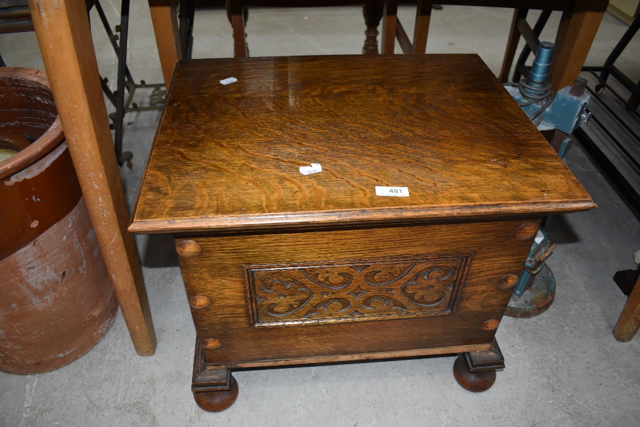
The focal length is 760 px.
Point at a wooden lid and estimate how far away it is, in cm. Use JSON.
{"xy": [350, 147], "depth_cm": 94.3}
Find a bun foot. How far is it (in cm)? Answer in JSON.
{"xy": [217, 398], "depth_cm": 106.8}
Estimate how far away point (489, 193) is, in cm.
87.9
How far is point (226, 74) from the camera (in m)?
1.08
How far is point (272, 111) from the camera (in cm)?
100.6
